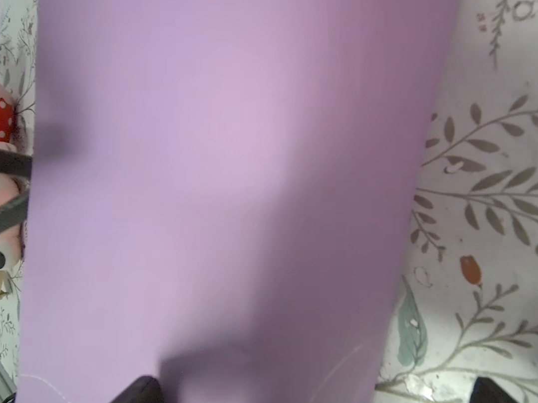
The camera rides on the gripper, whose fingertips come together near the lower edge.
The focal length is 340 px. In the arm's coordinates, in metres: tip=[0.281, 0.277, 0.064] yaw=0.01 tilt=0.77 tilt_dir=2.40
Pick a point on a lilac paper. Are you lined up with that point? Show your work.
Lilac paper: pixel (241, 51)
Going straight down, the gripper lands at: (389, 346)
Gap right in the picture ≈ 0.003 m
Gap up in the picture ≈ 0.081 m
Picture right, in the arm's axes = (cos(yaw), sin(yaw)) = (cos(0.01), sin(0.01)) = (1.000, 0.010)
Picture up, in the arm's axes = (-sin(yaw), cos(yaw)) = (-0.010, 1.000)
Move = gap right · picture right + gap up · picture up = 0.003 · (1.000, 0.010) + 0.081 · (-0.010, 1.000) = (0.002, 0.081) m
Target = tip + move = (0.281, 0.277) + (0.002, 0.081) = (0.283, 0.358) m
Length of the move = √(0.002² + 0.081²) = 0.081 m
Lined up (within 0.02 m)? 0.081 ≥ 0.02, so no
